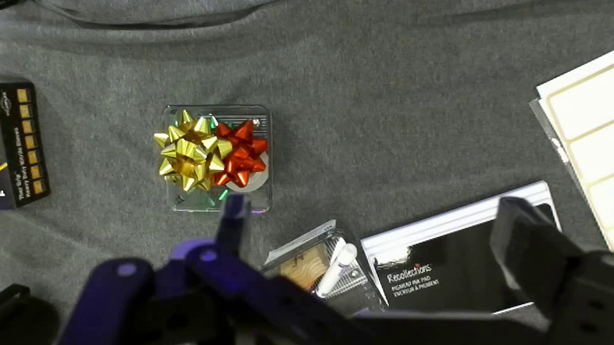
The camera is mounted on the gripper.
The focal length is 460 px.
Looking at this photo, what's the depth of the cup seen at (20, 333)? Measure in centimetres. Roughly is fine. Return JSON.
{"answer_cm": 49}
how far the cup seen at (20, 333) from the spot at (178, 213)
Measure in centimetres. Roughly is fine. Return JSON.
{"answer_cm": 21}
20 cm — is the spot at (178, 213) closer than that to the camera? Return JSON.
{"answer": false}
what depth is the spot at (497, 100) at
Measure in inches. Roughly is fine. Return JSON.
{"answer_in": 18}
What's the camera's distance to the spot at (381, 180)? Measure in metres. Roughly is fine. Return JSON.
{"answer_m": 0.49}
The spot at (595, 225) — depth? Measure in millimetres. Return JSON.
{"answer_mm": 490}
